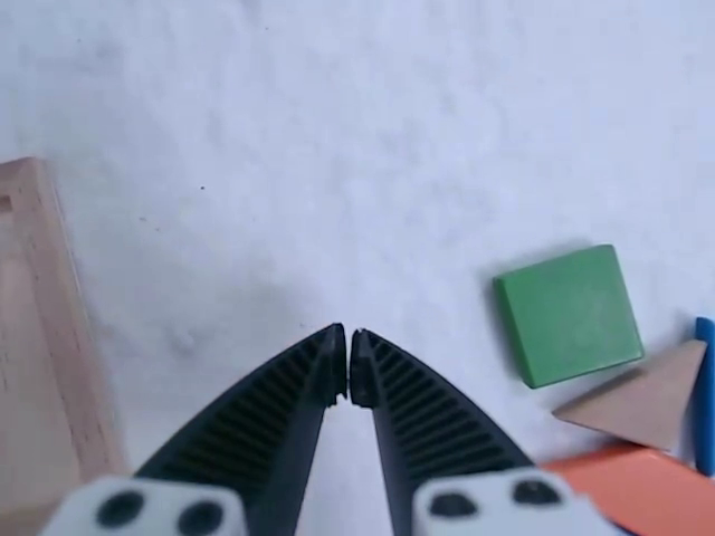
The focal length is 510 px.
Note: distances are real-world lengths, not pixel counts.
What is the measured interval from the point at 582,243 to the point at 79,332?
17.1cm

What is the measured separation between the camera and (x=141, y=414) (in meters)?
0.175

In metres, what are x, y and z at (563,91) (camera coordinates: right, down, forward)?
(0.069, -0.055, 0.165)

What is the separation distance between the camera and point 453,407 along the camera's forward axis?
100mm

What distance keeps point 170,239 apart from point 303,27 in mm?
84

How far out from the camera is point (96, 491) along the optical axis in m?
0.075

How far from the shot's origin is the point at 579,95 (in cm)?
16.5

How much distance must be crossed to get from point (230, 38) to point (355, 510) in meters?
0.165

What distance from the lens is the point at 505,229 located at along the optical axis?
0.168 m

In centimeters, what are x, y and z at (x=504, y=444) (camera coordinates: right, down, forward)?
(2.7, 3.3, 9.0)

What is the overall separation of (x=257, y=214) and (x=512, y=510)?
12.4 cm

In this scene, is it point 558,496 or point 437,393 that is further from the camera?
point 437,393

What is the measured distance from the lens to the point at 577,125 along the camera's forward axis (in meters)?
0.166

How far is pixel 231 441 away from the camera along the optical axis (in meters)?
0.091

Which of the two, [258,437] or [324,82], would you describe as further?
[324,82]

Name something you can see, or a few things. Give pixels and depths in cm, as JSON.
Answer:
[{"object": "tan triangle", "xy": [637, 402], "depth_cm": 16.1}, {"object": "green square", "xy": [569, 316], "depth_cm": 15.9}]

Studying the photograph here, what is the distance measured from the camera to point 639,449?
0.162 meters
